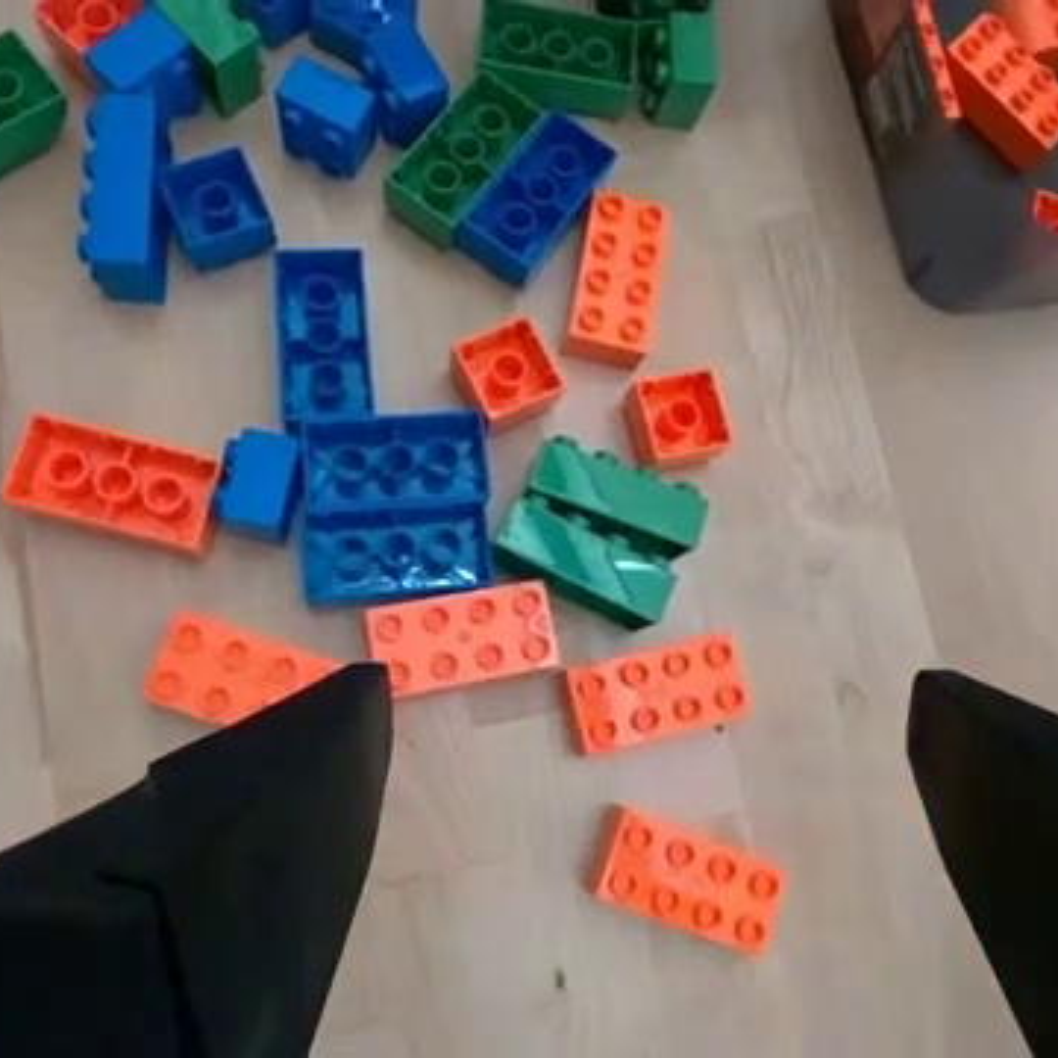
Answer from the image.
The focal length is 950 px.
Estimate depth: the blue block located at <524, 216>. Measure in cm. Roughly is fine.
Roughly 36 centimeters.
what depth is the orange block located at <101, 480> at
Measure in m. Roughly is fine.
Depth: 0.31 meters.
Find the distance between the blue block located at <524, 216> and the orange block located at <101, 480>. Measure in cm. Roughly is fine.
18 centimeters
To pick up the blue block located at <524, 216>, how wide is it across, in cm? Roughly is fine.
About 3 centimeters.
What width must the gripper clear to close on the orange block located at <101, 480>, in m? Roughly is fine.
Somewhere near 0.03 meters.
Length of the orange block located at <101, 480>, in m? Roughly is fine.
Around 0.06 meters long.
